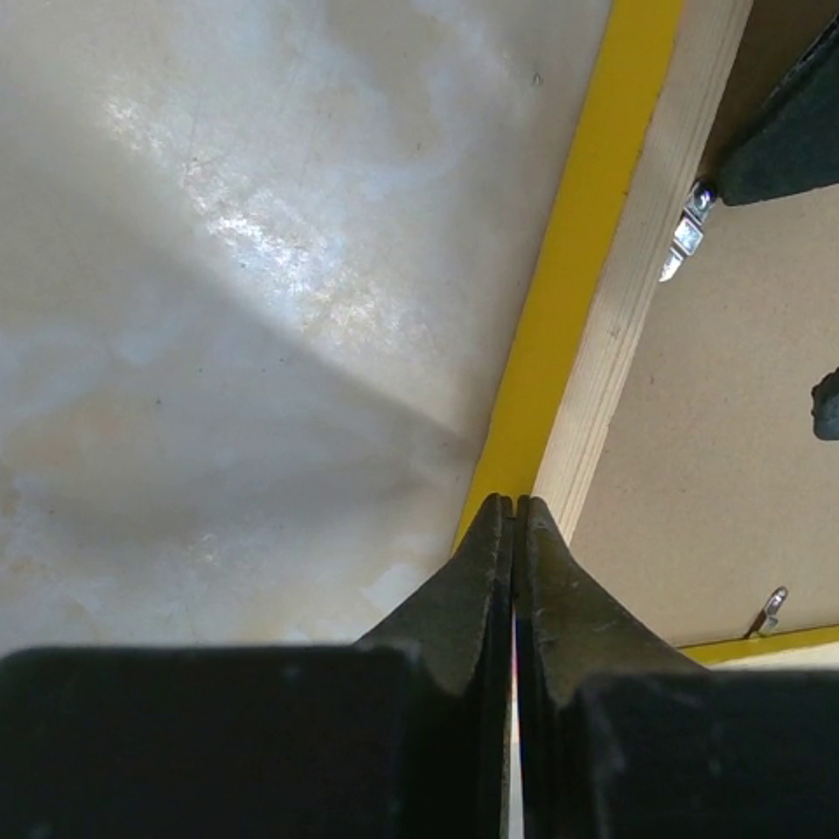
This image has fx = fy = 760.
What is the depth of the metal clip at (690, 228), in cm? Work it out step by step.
Actual size ≈ 1.9 cm
Opposite edges: (676, 271), (705, 183)
Size in pixels = √((705 − 676)² + (271 − 183)²) = 93 px
Depth = focal length × actual size ÷ size in pixels = 760 × 1.9 ÷ 93 = 15.5 cm
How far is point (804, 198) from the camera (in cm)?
17.5
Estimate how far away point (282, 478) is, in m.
0.141
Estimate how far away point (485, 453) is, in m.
0.162
